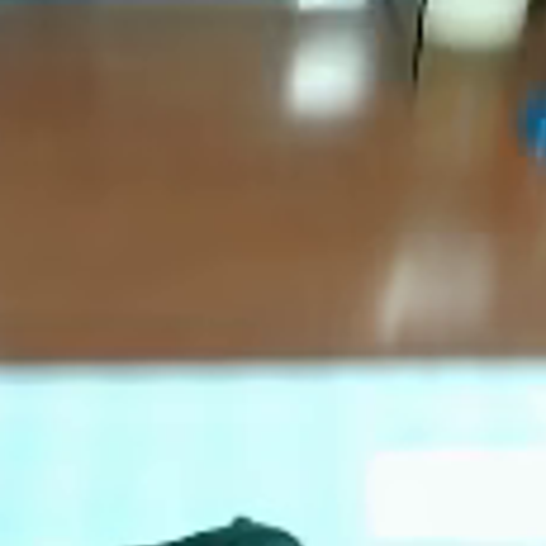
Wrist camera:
How far back from the lens is the spot at pixel <367, 529>, in centimetres?
=> 67.1
Compare the depth of the spot at pixel <87, 358> and the spot at pixel <225, 111>; which is closer to the camera?
=> spot at pixel <87, 358>
how far past the spot at pixel <519, 325> is the spot at pixel <230, 159>, depth-wise
(Unit: centimetres)
=> 16.5
At what distance from the camera does the spot at pixel <83, 144> appear, in centimetres?
=> 99.7
Report the point-to-point distance between the spot at pixel <519, 325> and the spot at pixel <83, 144>. (Unit: centimetres)
=> 42.8
Tell me the distance from the viewpoint to the spot at pixel <102, 73>. (Unit: centimetres)
=> 109.4
